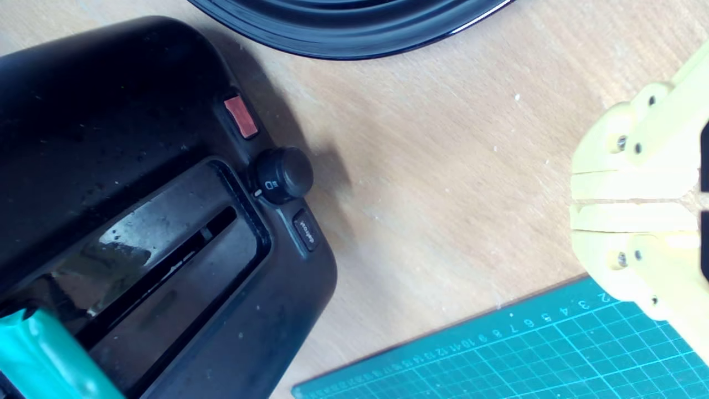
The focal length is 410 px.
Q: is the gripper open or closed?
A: it looks closed
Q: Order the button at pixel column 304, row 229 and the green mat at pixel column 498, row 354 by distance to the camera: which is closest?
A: The button
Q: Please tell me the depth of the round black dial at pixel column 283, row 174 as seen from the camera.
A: Roughly 25.6cm
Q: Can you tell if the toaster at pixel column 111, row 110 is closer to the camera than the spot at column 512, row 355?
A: Yes
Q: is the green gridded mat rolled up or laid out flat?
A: it's laid out flat on the table.
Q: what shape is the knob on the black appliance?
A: the knob is round.
